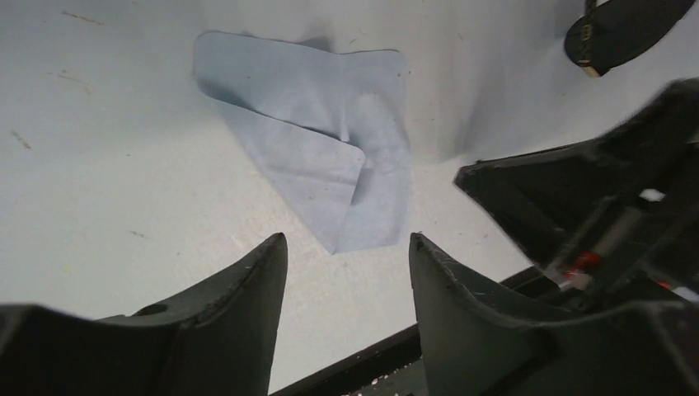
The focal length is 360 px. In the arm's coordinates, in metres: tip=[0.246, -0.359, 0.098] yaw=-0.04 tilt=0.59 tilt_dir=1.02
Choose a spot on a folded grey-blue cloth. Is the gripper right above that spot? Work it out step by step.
Folded grey-blue cloth: at (321, 141)
Where the gripper would land: (306, 181)
Gap right in the picture ≈ 0.010 m
Gap up in the picture ≈ 0.025 m
Picture right, in the arm's axes = (cos(yaw), sin(yaw)) = (cos(-0.04), sin(-0.04)) = (0.999, -0.040)
Picture up, in the arm's axes = (-sin(yaw), cos(yaw)) = (0.040, 0.999)
Move = gap right × picture right + gap up × picture up = 0.010 × (0.999, -0.040) + 0.025 × (0.040, 0.999) = (0.011, 0.025) m
Goal = tip + move = (0.246, -0.359) + (0.011, 0.025) = (0.257, -0.334) m
Distance to move = √(0.011² + 0.025²) = 0.027 m
Lined up (within 0.02 m)? 0.027 ≥ 0.02, so no
